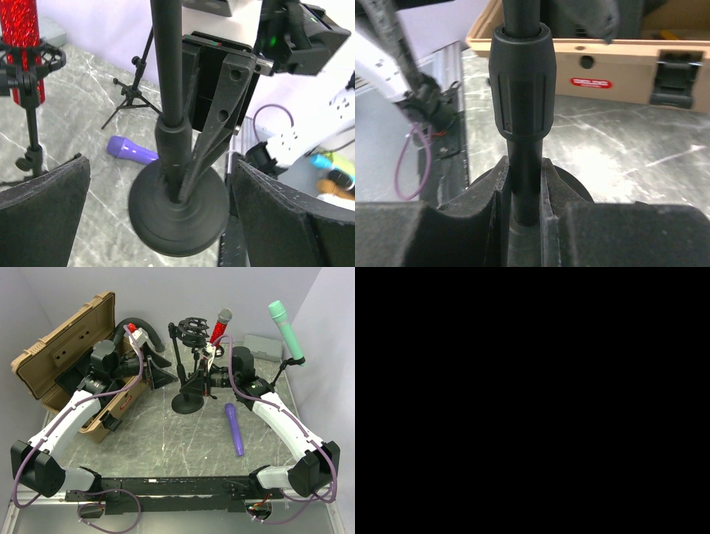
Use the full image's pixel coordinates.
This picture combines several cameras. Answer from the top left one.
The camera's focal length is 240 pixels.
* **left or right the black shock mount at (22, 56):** Left
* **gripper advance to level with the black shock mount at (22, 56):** 16.7 centimeters
